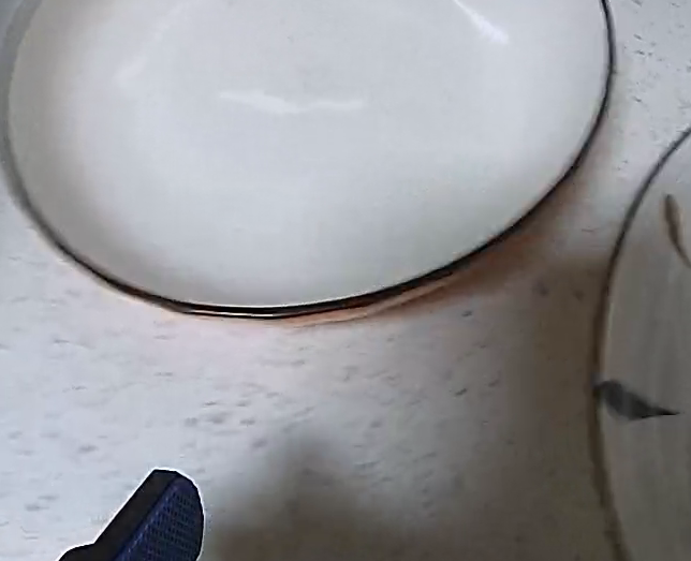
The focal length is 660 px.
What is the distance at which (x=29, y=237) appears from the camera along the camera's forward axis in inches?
6.55

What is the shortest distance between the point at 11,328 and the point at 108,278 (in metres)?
0.04

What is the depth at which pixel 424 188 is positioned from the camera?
0.545 ft

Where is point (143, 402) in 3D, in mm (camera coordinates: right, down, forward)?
(-48, 28, 150)

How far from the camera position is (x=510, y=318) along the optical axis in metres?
0.15

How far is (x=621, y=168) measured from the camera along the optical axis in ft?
0.55

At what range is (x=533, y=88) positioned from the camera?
0.18 meters

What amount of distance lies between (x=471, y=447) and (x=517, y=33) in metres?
0.12

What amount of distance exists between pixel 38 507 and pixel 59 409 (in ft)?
0.08

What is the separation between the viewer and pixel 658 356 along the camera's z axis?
14.6 cm

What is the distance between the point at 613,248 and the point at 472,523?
76 millimetres

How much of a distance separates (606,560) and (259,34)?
0.552 ft

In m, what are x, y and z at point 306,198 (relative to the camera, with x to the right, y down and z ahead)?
(-0.010, -0.020, 0.166)

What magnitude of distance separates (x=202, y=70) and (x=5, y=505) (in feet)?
0.42

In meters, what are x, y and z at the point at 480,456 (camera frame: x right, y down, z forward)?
(0.029, 0.039, 0.143)

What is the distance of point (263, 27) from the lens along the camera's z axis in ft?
0.61

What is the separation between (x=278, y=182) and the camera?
0.552 ft

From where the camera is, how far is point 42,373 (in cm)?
15.3
